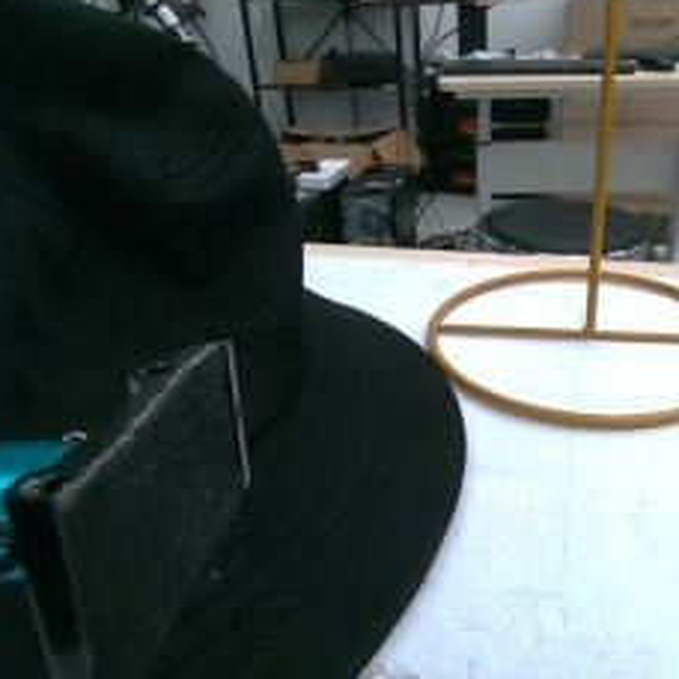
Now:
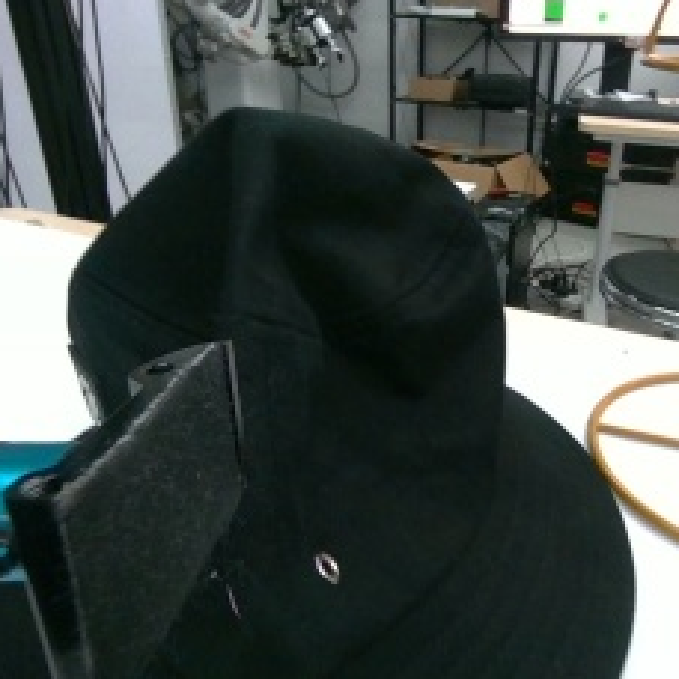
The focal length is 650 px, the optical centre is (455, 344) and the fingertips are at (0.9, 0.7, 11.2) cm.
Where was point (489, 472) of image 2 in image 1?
[295, 357]
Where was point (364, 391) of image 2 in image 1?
[136, 281]
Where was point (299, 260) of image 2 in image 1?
[25, 136]
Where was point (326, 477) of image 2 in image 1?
[83, 362]
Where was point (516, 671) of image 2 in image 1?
[328, 537]
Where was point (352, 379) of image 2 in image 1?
[118, 269]
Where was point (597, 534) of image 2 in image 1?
[427, 414]
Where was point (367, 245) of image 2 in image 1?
[118, 127]
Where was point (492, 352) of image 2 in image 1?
[285, 235]
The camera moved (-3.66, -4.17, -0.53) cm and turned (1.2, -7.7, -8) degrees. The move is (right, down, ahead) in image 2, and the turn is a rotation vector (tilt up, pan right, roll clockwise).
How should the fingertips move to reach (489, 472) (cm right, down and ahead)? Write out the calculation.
In image 1: (295, 357)
Lens distortion: small
With the camera's turn undone = (295, 357) rotated by (-1.2, 7.7, 8) degrees = (384, 354)
Shift in y = 354 - 472 = -118 px
Pixels from centre = 354 - 344 = 10 px
Depth = (focal length * move down - pixels from centre * move ahead) / shift = (650 * (-4.17) - 10 * (-0.53)) / (-118) = (-2710.5 - (-5.3)) / (-118) = -2705.2 / (-118) = 22.9 cm
Right of the camera = (x - centre x) * depth / focal length = (489 - 455) * 22.9 / 650 = 1.2 cm
Down from the camera = (y - centre y) * depth / focal length = (472 - 344) * 22.9 / 650 = 4.5 cm
From the fingertips = (right, down, depth) - fingertips = (1.2, 4.5, 22.9) - (0.9, 0.7, 11.2) = (0.3, 3.8, 11.7) cm
Between the fingers? no
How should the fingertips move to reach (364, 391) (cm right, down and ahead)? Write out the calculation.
In image 1: (136, 281)
Lens distortion: small
With the camera's turn undone = (136, 281) rotated by (-1.2, 7.7, 8) degrees = (249, 262)
Shift in y = 262 - 391 = -129 px
Pixels from centre = 262 - 344 = -82 px
Depth = (focal length * move down - pixels from centre * move ahead) / shift = (650 * (-4.17) - (-82) * (-0.53)) / (-129) = (-2710.5 - 43.46) / (-129) = -2753.96 / (-129) = 21.3 cm
Right of the camera = (x - centre x) * depth / focal length = (364 - 455) * 21.3 / 650 = -3.0 cm
Down from the camera = (y - centre y) * depth / focal length = (391 - 344) * 21.3 / 650 = 1.5 cm
From the fingertips = (right, down, depth) - fingertips = (-3.0, 1.5, 21.3) - (0.9, 0.7, 11.2) = (-3.9, 0.8, 10.1) cm
Between the fingers? no
